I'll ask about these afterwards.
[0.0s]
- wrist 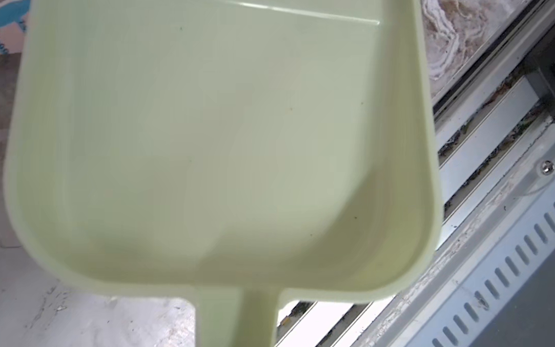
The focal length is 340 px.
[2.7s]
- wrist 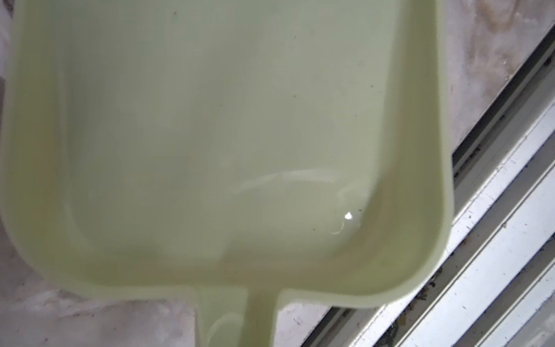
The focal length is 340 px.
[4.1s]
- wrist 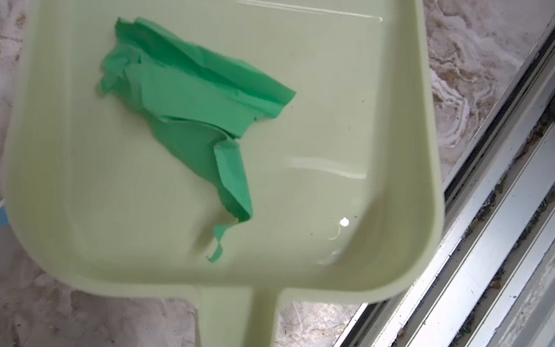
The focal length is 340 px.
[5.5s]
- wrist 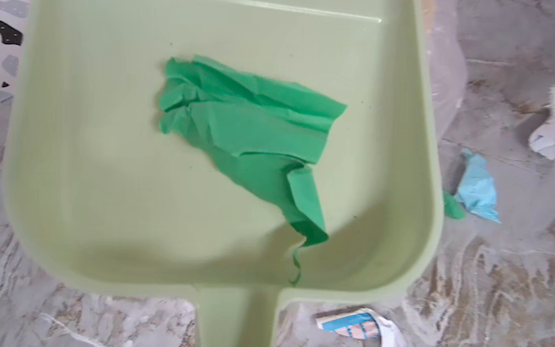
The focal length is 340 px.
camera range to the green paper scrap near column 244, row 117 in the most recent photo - 12.2 centimetres.
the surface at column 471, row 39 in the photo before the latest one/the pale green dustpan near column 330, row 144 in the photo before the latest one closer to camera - The pale green dustpan near column 330, row 144 in the photo before the latest one.
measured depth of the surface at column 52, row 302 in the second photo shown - 13.3 centimetres.
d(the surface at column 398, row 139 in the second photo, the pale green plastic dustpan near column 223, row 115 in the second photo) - 6.0 centimetres.
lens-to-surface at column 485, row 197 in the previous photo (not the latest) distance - 24.7 centimetres.
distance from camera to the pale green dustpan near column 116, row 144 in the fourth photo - 11.2 centimetres.
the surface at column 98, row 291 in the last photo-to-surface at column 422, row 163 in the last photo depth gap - 3.7 centimetres.
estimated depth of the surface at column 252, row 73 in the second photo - 12.1 centimetres.
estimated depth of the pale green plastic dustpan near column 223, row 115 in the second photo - 11.7 centimetres.
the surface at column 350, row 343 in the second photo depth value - 15.8 centimetres.
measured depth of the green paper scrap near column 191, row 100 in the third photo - 11.4 centimetres.
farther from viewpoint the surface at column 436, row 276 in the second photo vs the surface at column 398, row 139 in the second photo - The surface at column 436, row 276 in the second photo.
